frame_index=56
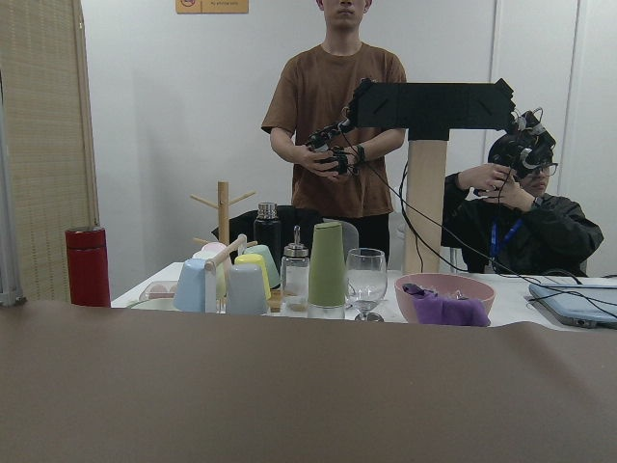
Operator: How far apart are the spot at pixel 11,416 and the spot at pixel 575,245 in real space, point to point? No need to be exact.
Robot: 1.5 metres
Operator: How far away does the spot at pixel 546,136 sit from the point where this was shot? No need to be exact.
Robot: 1.3 metres
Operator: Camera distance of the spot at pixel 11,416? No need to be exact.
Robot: 0.4 metres
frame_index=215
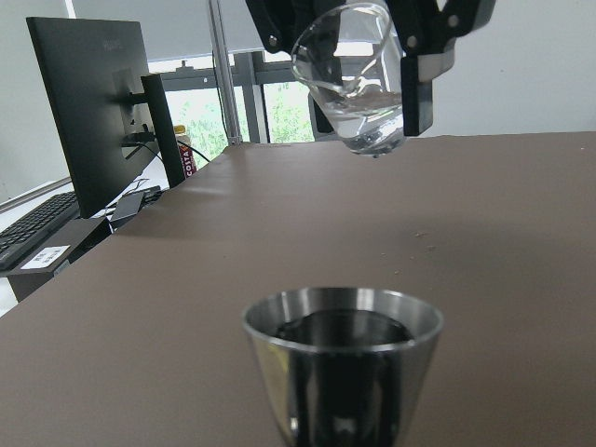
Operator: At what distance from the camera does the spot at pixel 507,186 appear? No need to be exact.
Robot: 0.8 metres
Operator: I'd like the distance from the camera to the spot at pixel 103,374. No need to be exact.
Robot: 0.4 metres
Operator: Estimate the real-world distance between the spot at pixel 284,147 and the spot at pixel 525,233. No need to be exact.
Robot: 0.7 metres
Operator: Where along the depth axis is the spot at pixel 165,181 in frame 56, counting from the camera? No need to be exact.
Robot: 2.6 metres
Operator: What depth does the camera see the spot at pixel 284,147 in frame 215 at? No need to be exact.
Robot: 1.2 metres
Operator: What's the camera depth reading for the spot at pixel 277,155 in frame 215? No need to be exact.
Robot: 1.1 metres
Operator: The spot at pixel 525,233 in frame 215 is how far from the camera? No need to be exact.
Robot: 0.6 metres
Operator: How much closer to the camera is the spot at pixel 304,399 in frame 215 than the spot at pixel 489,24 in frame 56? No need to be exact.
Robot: 2.3 metres
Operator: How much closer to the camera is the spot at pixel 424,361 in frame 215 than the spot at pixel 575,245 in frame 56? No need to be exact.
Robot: 1.3 metres
